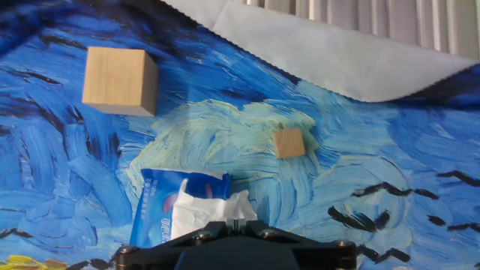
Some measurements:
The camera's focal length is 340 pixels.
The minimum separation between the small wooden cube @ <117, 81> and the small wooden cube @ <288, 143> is 13.5 cm.
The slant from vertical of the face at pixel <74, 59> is 90°.
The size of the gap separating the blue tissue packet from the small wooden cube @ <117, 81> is 5.9 cm.
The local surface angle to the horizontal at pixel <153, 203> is 11°.
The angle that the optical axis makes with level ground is 83°.
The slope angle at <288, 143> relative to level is 2°.
